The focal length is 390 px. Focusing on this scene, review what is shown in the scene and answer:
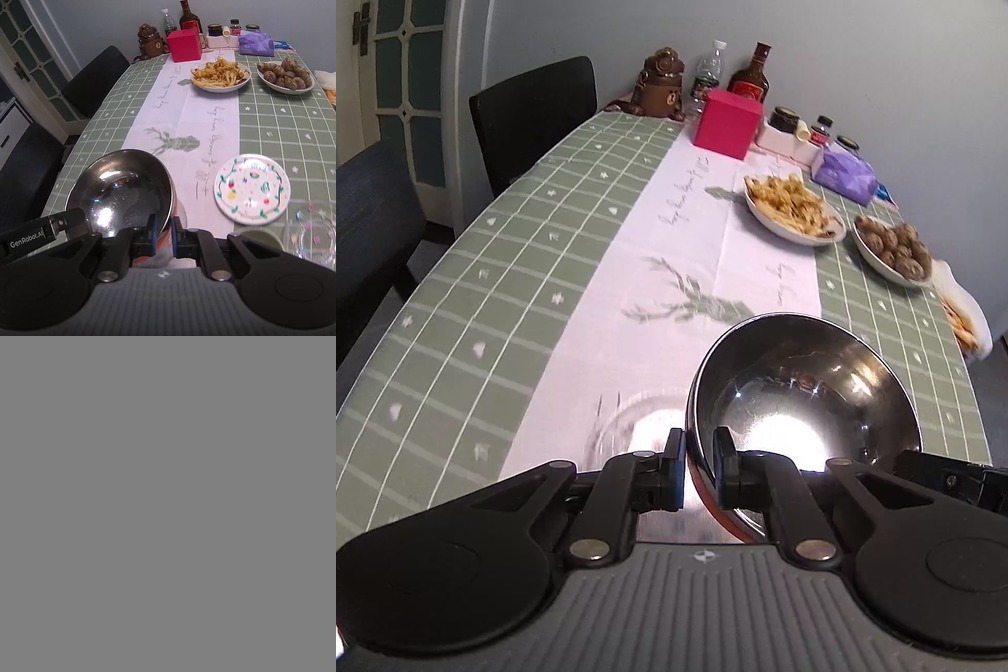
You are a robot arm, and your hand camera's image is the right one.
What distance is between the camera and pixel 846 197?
2.597ft

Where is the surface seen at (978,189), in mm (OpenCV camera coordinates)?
(934, -466, 843)

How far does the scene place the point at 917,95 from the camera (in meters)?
0.714

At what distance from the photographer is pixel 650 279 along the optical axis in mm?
463

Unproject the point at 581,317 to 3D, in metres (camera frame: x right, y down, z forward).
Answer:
(-0.096, -0.020, 0.404)

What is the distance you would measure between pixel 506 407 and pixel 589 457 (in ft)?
0.291

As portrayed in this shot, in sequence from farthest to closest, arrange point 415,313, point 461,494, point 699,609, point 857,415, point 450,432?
1. point 415,313
2. point 450,432
3. point 461,494
4. point 857,415
5. point 699,609

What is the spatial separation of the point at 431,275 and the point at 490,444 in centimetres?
23.1

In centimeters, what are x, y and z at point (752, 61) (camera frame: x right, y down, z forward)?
(17.7, -65.9, 73.8)

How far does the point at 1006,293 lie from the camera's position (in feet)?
3.527

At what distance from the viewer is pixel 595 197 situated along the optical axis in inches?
21.56

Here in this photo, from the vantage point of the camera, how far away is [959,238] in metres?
0.988

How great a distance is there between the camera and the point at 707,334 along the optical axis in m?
0.429

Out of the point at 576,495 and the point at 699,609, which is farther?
the point at 576,495

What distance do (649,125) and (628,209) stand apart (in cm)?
36.3

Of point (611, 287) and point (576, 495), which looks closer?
point (576, 495)

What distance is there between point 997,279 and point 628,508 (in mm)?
1576

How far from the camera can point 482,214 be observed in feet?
1.562

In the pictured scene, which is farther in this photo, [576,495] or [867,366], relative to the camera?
[867,366]

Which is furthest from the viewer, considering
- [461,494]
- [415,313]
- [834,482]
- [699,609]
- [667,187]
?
[667,187]

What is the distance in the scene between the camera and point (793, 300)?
0.501 meters

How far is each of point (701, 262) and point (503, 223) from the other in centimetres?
27.6

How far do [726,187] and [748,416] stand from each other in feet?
1.845
